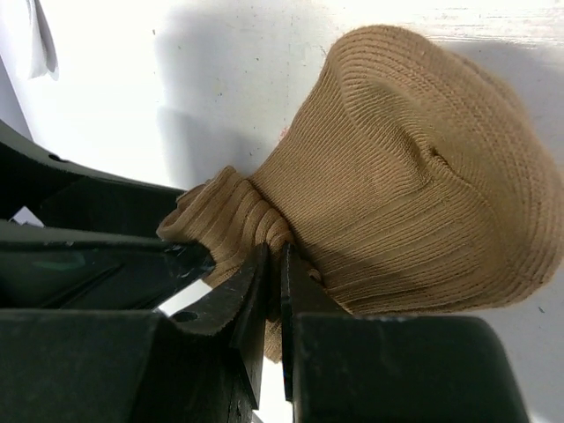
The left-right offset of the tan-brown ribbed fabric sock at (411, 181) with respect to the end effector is 0.040 m right.
